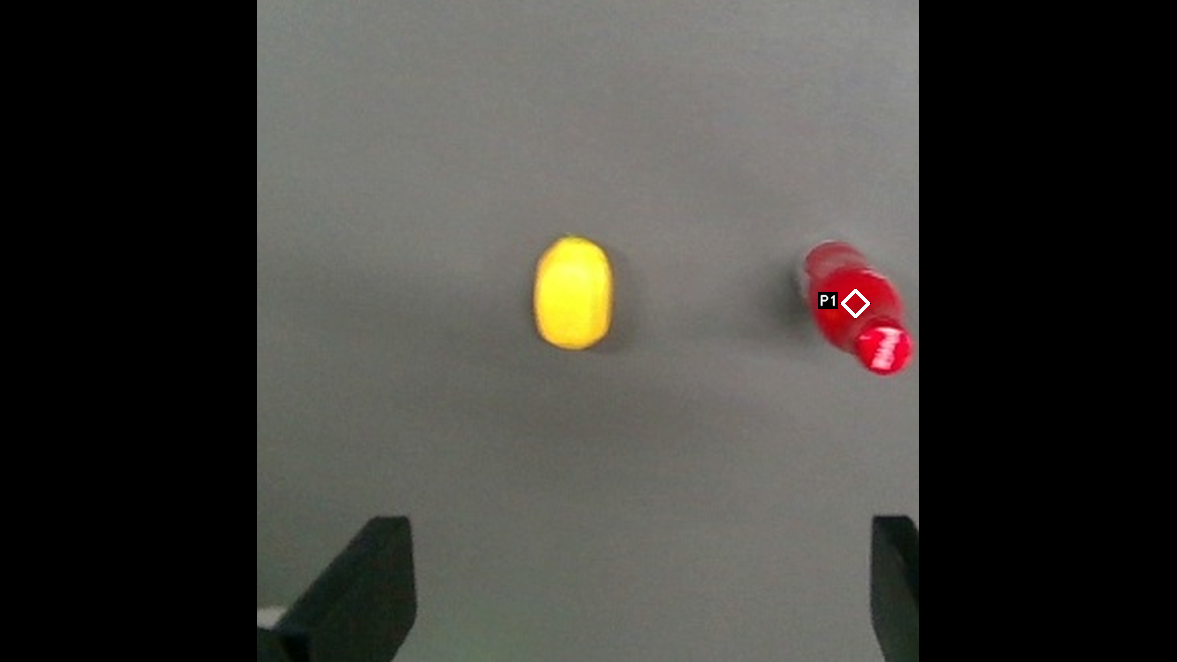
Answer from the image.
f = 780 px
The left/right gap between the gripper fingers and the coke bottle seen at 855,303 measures 4 inches right.
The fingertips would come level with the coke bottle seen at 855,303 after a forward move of 11 inches.
